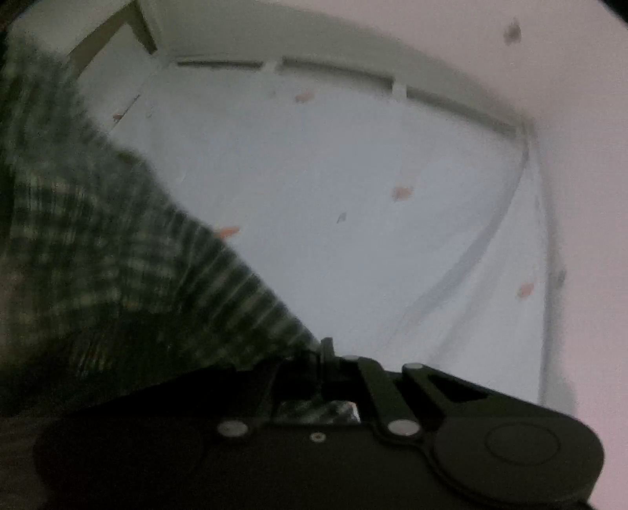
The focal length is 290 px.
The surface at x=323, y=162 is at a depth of 28.9 inches.
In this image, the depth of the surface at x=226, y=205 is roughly 27.1 inches.
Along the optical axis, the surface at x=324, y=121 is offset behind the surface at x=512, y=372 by 10.1 inches.
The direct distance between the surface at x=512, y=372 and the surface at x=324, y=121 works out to 33.1 inches.
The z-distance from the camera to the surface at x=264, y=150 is 29.5 inches.
